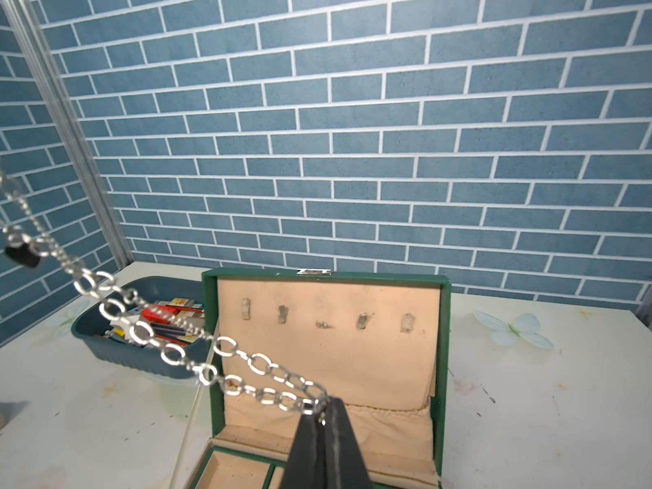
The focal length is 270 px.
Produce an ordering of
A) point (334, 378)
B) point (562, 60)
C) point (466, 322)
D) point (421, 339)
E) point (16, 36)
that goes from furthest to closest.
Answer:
point (16, 36) → point (466, 322) → point (562, 60) → point (334, 378) → point (421, 339)

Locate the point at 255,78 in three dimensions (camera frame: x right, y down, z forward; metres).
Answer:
(-0.131, -0.283, 0.508)

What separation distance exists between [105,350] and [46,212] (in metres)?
0.408

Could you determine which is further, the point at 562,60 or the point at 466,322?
the point at 466,322

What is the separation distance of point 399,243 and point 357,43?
0.338 m

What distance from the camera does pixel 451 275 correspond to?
577 mm

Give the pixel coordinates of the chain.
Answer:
(260, 364)

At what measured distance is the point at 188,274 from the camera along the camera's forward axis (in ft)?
2.208

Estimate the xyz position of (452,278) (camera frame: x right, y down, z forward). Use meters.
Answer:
(0.261, 0.066, 0.579)

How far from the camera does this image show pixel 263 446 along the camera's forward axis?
272 millimetres

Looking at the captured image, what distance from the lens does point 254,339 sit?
0.935 ft

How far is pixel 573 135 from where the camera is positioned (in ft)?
1.403

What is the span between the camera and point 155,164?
63.5cm

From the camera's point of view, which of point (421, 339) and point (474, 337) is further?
point (474, 337)

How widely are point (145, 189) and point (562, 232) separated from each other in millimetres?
889

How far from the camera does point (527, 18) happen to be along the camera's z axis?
1.268 ft

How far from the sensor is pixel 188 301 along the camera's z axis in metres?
0.529

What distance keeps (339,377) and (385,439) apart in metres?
0.066
